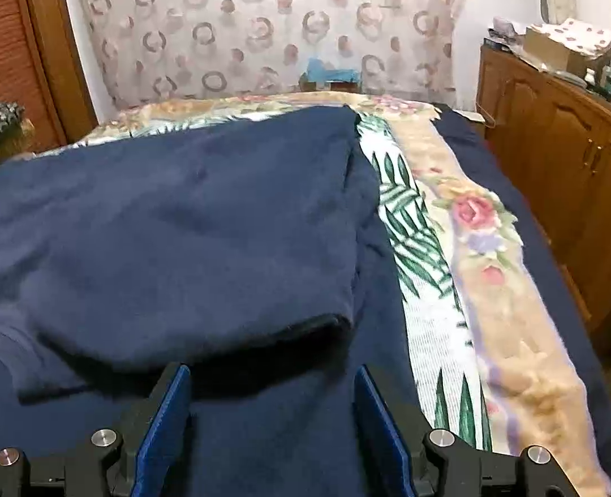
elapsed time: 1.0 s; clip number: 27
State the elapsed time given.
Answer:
1.0 s
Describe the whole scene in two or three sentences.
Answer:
A navy cloth or garment is spread out and partly folded over on a bed-like surface with a flowered and leafy cover. Two gripper fingers with blue inner faces reach in from the bottom of the view. Behind it are a pale curtain with ring and dot patterns and, on the right, brown wooden cabinets with items on top.
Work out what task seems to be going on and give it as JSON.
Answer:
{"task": "folding a navy cloth or garment"}
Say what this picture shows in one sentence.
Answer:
A dark navy piece of fabric lies partly folded on a surface covered with floral and leaf-patterned cloth, with a two-fingered gripper at the bottom edge.
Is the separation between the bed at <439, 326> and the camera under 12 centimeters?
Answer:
No.
